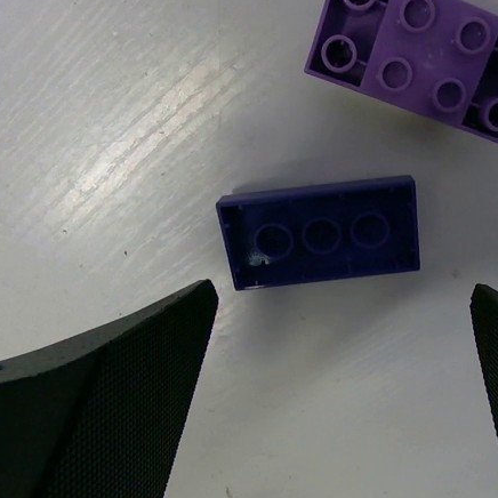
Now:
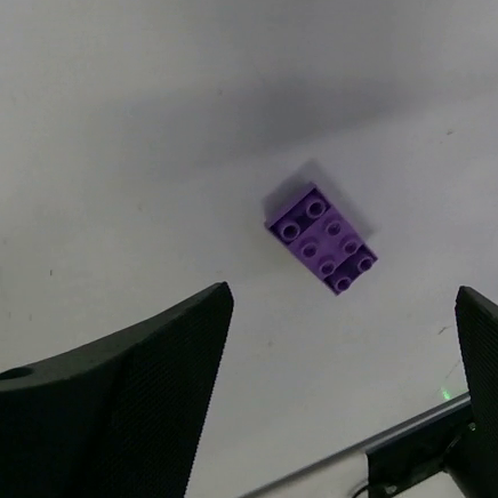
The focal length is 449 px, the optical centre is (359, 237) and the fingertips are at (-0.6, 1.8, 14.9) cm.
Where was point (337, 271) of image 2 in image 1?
[478, 96]
